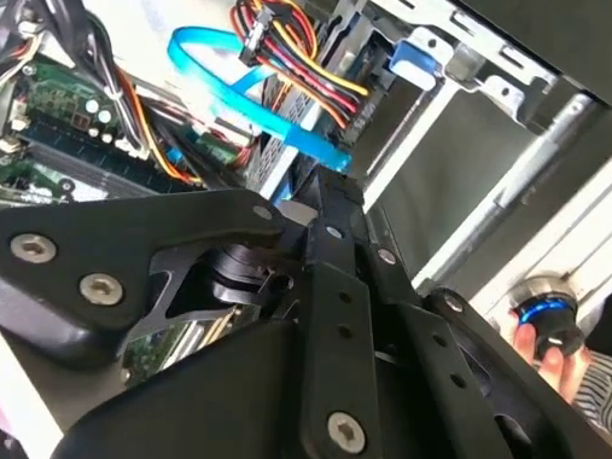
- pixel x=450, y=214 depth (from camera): 26 cm
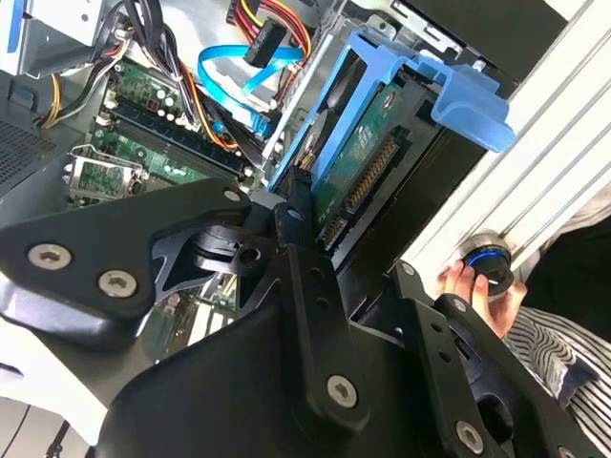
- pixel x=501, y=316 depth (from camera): 48 cm
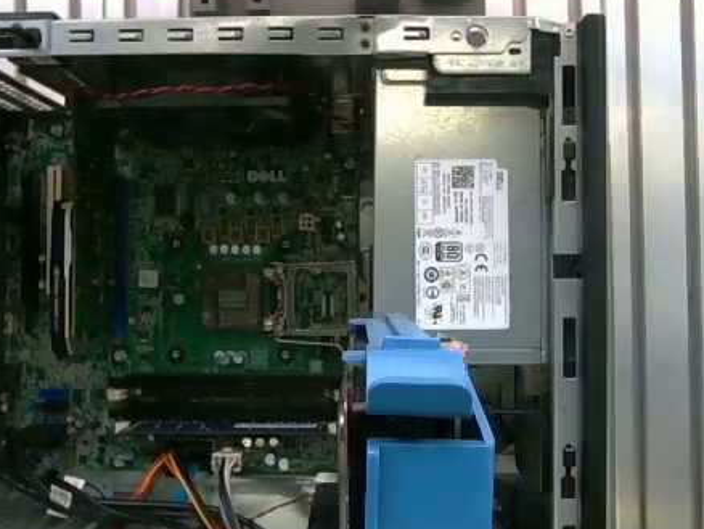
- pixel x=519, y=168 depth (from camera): 29 cm
